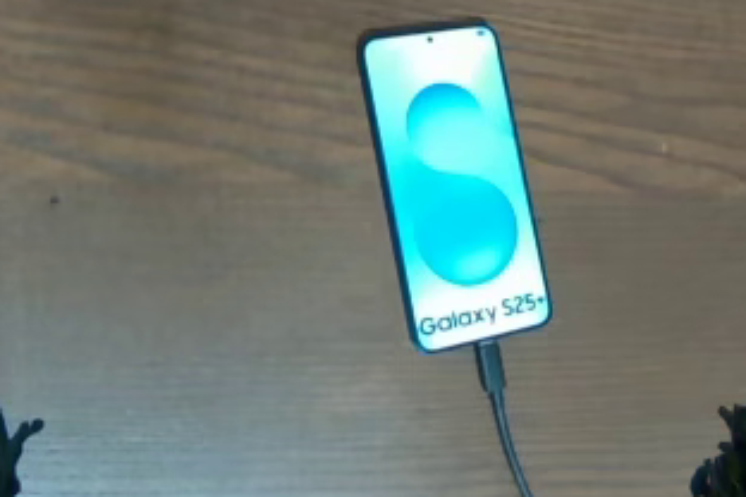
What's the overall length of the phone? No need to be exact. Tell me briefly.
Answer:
Lengthwise, the phone comes in at around 6 inches.
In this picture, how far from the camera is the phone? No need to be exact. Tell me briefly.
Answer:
The z-distance from the camera to the phone is 15 inches.
